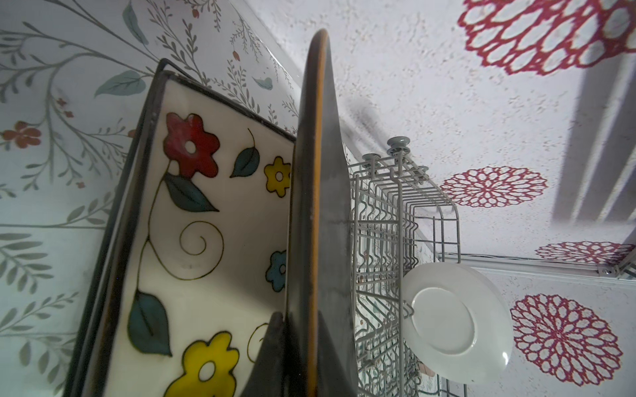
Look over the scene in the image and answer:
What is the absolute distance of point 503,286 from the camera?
74.0cm

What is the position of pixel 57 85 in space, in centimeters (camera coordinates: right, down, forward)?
(-14.3, -6.2, 13.1)

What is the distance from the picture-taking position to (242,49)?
0.229 metres

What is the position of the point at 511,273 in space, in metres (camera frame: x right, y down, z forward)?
(0.711, 0.239, 0.740)

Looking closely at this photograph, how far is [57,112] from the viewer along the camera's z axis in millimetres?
130

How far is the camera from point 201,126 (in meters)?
0.151

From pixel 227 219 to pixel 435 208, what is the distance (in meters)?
0.571

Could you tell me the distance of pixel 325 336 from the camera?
74 mm

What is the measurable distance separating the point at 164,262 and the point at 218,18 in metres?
0.212

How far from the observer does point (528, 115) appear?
303mm

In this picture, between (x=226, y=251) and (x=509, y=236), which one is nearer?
(x=226, y=251)

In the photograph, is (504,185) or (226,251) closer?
(226,251)

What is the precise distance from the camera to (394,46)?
26.6 cm

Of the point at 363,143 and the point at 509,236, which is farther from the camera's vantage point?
the point at 509,236

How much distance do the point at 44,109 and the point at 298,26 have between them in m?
0.253

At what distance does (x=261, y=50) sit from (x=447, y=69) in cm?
22.7

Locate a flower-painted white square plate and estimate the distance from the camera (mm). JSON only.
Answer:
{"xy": [212, 240], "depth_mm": 150}

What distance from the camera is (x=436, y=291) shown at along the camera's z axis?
1.332ft
